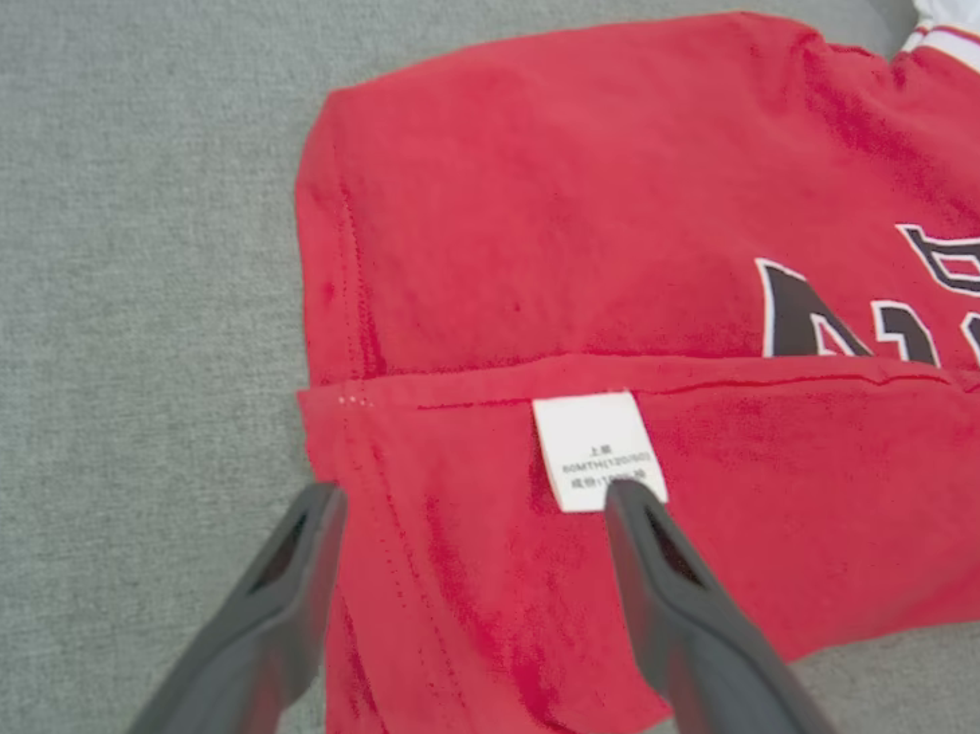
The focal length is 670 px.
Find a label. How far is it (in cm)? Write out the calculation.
Pixel: (596, 451)
Edges: (543, 459), (651, 444)
Size in pixels = sqrt((651 - 543)**2 + (459 - 444)**2) = 109 px
Actual size ~ 2.8 cm
Depth = focal length * actual size / size in pixels = 670 * 2.8 / 109 = 17.2 cm
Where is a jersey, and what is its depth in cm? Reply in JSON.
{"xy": [567, 205], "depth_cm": 19.4}
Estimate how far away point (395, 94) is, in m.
0.200
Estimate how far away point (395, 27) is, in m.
0.236
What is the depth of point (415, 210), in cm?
19.1
